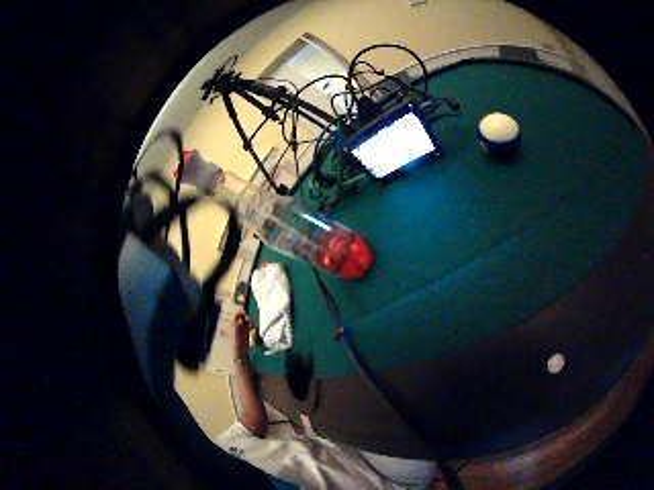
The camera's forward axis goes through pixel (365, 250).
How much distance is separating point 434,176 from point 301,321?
362 millimetres

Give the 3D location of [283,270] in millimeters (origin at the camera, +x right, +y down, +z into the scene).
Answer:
(-255, 61, 440)

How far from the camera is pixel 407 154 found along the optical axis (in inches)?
8.67

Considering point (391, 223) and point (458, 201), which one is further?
point (391, 223)

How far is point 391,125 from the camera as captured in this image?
177 millimetres

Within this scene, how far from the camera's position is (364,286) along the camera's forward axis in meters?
0.213

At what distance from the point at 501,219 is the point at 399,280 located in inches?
5.13

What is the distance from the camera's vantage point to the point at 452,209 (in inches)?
6.49

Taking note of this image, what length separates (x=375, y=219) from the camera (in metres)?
0.255

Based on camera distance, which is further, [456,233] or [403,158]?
[403,158]

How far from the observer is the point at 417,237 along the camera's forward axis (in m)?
0.185

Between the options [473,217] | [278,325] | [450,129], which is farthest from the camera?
[278,325]

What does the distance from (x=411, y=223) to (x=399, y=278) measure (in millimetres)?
75

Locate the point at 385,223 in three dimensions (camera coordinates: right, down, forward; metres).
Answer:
(0.029, -0.042, 0.235)

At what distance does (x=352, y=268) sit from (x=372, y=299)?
0.157ft

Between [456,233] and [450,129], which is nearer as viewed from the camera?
[456,233]

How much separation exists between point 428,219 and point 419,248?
0.039 meters

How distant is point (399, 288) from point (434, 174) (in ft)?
0.569

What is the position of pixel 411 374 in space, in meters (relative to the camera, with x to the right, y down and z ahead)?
(0.033, 0.091, 0.090)

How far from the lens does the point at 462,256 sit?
13.7cm

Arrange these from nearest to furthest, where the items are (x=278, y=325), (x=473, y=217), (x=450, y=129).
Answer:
(x=473, y=217) < (x=450, y=129) < (x=278, y=325)

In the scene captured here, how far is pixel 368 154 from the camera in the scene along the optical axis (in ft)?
0.733

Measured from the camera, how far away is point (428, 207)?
191 millimetres
